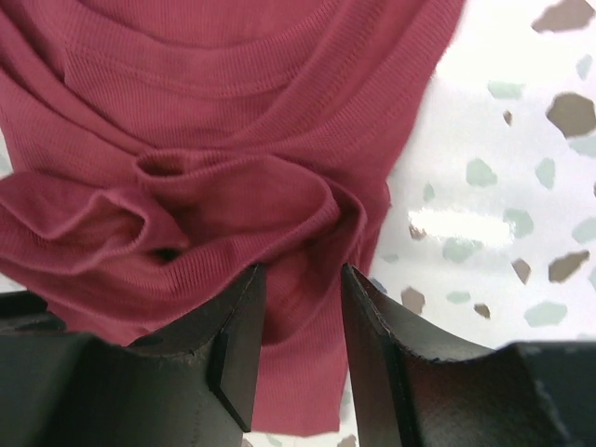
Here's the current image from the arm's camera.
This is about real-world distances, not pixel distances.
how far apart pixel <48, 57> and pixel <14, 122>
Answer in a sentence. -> A string stretched from pixel <48, 57> to pixel <14, 122> would measure 3.5 cm.
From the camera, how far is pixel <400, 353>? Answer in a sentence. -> In camera coordinates, pixel <400, 353> has a depth of 6.2 cm.
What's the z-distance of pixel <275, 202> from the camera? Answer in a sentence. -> The distance between the lens and pixel <275, 202> is 16.3 cm.
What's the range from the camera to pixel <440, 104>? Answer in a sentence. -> Relative to the camera, pixel <440, 104> sits at a depth of 15.6 cm.
